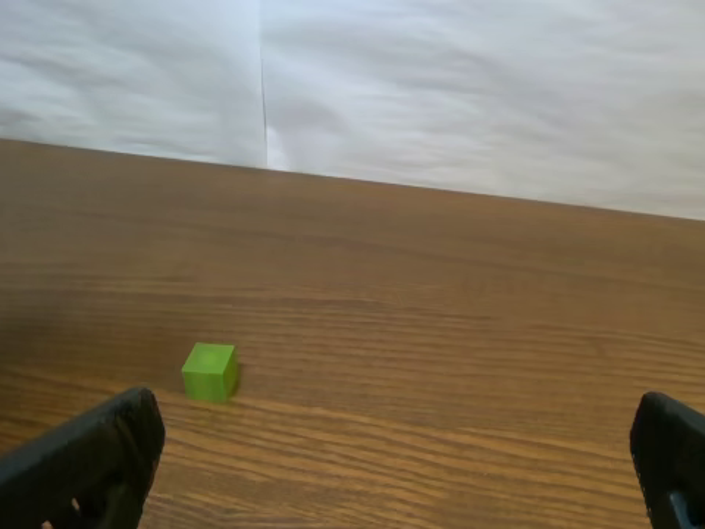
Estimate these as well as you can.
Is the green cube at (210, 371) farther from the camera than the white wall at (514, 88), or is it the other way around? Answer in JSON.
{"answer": "white wall"}
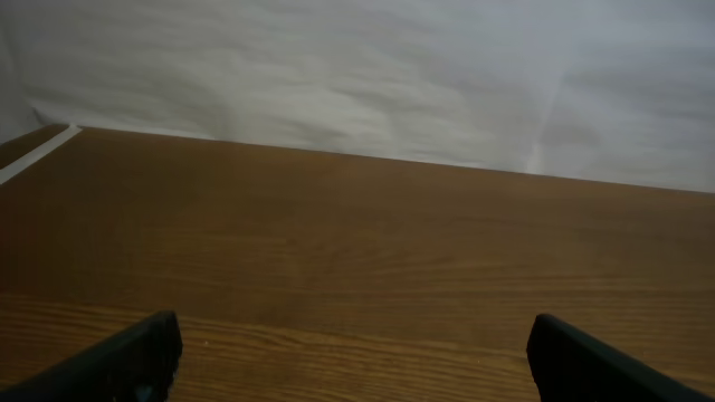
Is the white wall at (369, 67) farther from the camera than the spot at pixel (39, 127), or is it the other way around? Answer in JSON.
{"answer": "spot at pixel (39, 127)"}
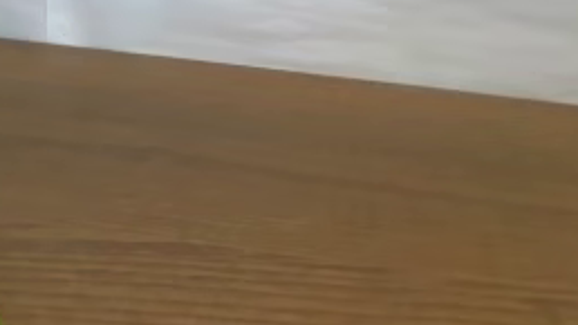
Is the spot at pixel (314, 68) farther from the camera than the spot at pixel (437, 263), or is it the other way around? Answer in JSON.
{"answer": "spot at pixel (314, 68)"}
